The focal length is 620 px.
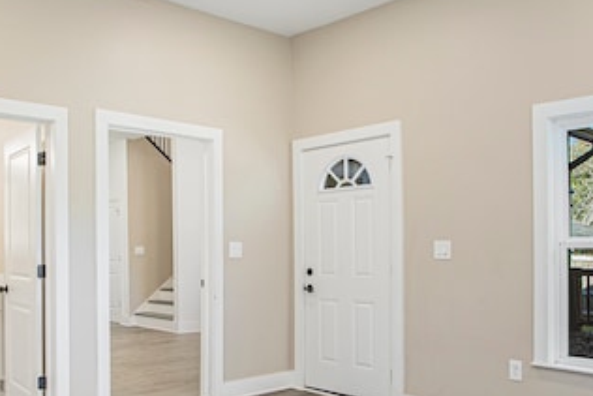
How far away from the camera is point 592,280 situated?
3.94m

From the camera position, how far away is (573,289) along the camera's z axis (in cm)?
399

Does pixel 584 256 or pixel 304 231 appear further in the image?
pixel 304 231

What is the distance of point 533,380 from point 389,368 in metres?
1.11

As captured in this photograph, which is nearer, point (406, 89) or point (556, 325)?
point (556, 325)

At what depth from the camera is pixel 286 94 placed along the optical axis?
220 inches

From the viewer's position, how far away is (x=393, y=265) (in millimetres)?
4720

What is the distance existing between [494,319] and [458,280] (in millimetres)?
359

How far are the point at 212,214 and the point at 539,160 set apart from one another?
94.7 inches

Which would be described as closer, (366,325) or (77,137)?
(77,137)

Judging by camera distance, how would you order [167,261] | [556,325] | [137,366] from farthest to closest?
[167,261]
[137,366]
[556,325]

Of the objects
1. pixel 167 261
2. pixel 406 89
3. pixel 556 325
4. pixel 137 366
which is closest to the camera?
pixel 556 325

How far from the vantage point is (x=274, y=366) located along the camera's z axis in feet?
17.3

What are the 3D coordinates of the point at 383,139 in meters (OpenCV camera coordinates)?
(0.66, -0.43, 4.89)

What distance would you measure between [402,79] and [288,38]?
1342 millimetres

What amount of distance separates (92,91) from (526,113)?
2.89 meters

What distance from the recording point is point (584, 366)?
3.82 meters

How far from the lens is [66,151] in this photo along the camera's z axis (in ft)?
13.4

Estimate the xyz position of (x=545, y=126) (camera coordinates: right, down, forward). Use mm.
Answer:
(1530, -424, 4047)

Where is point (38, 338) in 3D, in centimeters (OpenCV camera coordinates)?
(-177, 97, 402)

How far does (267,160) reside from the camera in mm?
5397

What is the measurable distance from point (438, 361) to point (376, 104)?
2007mm

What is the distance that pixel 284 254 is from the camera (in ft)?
17.9
